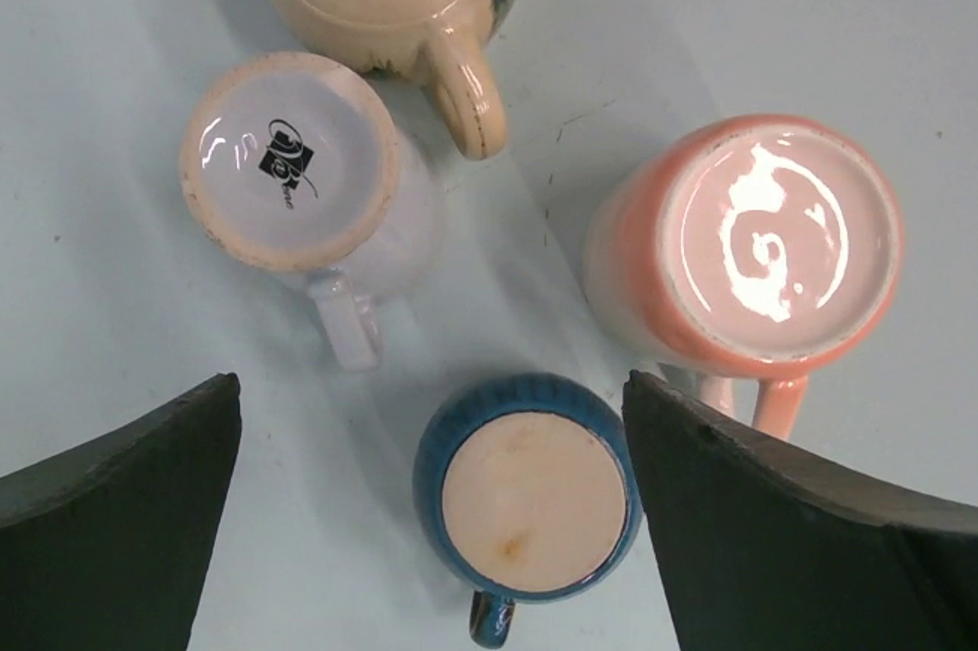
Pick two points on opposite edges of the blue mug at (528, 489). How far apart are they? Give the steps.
Physical size ≈ 7.8 cm
Edge pixels: (482, 385), (575, 593)
Apparent size = √((575 − 482)² + (593 − 385)²) = 228 px
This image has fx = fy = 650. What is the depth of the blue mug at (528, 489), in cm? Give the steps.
Distance = focal length × physical size / apparent size = 650 × 7.8 / 228 = 22.2 cm
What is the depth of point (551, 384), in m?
0.232
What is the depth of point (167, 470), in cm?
10.6
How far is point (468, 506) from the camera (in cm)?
22.1
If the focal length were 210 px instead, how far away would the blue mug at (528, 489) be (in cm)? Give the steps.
Distance = focal length × physical size / apparent size = 210 × 7.8 / 228 = 7.2 cm
